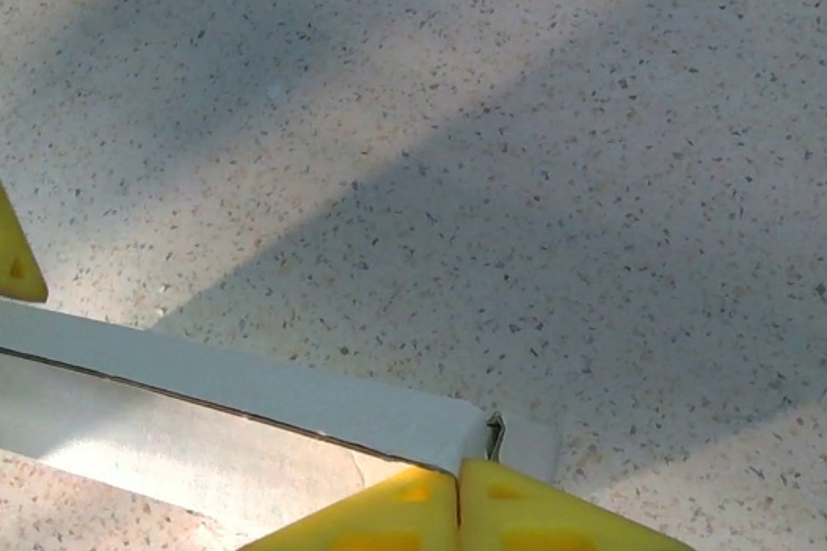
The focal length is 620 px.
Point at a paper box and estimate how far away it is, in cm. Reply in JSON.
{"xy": [251, 441], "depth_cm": 9.9}
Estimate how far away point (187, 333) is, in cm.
27.6
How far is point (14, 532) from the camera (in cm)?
26.7
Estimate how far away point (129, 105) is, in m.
0.33
